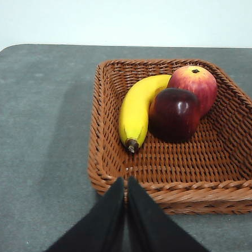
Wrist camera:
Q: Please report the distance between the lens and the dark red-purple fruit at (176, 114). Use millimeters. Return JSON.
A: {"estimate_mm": 301}
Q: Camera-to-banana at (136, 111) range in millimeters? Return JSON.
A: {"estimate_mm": 317}
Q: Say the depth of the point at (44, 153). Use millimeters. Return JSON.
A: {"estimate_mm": 322}
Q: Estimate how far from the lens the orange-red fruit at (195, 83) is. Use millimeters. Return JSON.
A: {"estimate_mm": 338}
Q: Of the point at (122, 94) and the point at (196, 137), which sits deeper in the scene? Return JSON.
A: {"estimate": "point at (122, 94)"}
